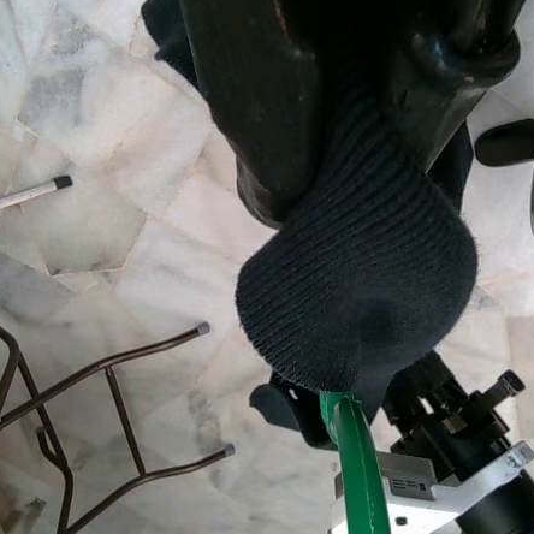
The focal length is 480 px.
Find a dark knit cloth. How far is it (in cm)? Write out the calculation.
Position in the image: (362, 282)
Endpoints: (294, 209), (470, 290)
Span in the image = √((470 − 294)² + (290 − 209)²) = 194 px
True span ≈ 2.9 cm
Distance from the camera = focal length × true span ÷ span in the image = 480 × 2.9 ÷ 194 = 7.2 cm
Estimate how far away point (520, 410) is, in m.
1.037
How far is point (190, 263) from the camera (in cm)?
103.2
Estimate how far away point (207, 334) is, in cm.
111.3
